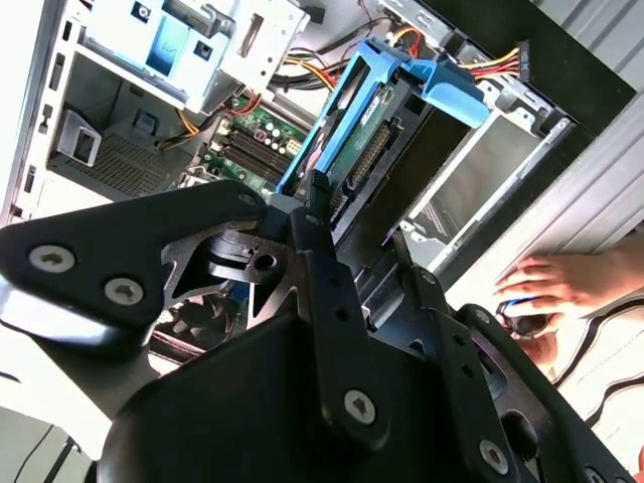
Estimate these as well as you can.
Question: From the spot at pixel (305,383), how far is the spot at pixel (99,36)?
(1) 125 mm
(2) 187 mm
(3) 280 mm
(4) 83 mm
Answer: (3)

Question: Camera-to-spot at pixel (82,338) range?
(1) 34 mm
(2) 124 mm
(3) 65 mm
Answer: (3)

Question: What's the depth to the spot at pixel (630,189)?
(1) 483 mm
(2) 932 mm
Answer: (1)

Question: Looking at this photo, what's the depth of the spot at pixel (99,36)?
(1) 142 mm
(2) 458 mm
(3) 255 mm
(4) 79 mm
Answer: (3)

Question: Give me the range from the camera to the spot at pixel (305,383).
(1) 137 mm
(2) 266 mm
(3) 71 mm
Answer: (3)

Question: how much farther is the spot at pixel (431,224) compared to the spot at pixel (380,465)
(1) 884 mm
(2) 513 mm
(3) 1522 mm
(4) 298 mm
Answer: (4)

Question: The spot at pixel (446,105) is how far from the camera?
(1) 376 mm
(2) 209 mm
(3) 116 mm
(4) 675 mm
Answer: (3)

